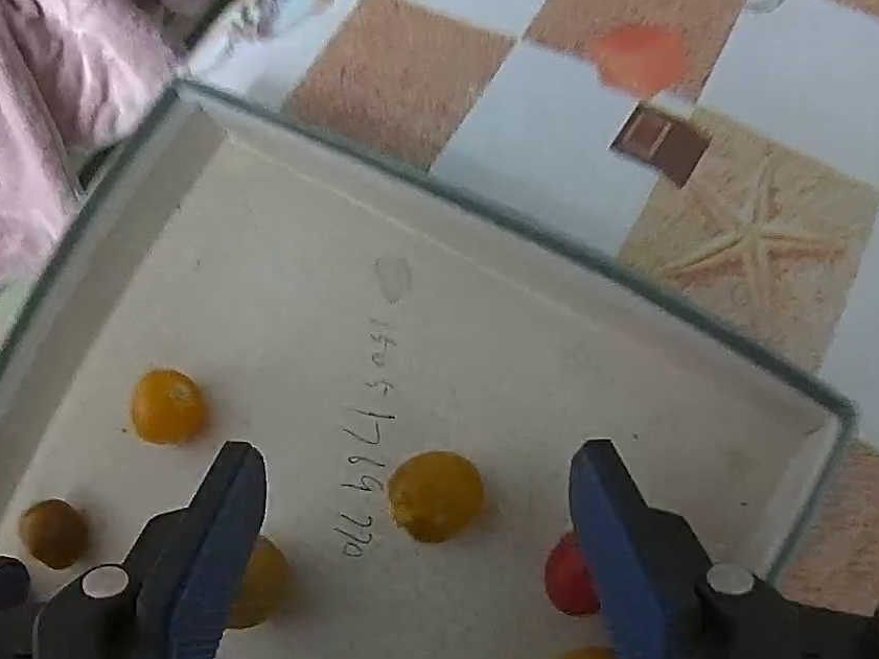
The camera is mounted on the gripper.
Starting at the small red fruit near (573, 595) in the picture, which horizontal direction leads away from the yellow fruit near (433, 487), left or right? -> right
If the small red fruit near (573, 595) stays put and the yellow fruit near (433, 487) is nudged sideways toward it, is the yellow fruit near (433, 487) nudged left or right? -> right
